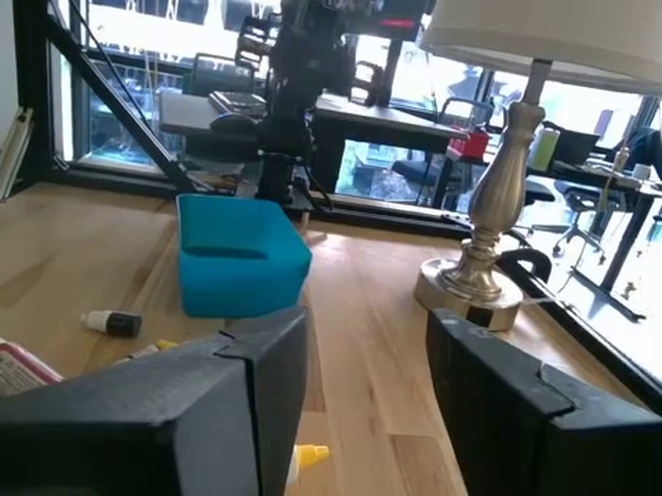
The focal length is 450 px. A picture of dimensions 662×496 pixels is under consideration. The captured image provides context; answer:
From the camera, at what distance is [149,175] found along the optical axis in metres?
0.74

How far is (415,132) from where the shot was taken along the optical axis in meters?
1.16

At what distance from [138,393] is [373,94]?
583mm

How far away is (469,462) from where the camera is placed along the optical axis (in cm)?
8.2

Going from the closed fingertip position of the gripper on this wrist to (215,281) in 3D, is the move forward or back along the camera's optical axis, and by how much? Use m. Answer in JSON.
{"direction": "forward", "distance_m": 0.297}

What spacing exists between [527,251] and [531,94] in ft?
0.98

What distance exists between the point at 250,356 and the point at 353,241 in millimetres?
632

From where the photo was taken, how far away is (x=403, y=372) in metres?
0.41

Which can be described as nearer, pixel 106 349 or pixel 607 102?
pixel 106 349

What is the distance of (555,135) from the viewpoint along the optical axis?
2290mm

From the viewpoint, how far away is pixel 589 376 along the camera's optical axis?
1.503 feet

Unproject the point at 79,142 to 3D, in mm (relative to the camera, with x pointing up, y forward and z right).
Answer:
(174, 735, -415)

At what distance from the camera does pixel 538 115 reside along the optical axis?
0.47 meters

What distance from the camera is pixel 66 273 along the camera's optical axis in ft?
1.50

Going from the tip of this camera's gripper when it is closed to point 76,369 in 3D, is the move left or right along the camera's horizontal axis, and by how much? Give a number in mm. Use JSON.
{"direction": "left", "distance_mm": 202}

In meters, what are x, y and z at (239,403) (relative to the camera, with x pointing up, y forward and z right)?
(-0.021, 0.061, -0.012)

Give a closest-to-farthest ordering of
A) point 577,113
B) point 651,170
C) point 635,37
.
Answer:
point 635,37, point 651,170, point 577,113

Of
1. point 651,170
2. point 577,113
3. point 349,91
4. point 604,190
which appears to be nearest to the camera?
point 349,91

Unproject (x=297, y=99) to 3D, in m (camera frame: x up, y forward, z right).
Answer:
(0.190, 0.575, -0.043)

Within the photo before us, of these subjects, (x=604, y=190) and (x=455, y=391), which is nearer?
(x=455, y=391)

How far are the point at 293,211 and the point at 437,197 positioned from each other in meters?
2.21

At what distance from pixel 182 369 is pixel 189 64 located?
11.677 feet

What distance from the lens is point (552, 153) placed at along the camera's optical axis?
7.637ft

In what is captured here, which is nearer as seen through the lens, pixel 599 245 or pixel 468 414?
pixel 468 414

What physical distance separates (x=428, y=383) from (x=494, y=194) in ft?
0.74

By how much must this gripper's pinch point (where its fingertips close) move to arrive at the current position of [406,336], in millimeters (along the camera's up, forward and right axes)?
(-74, 358, 67)

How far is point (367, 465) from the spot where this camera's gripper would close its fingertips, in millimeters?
233
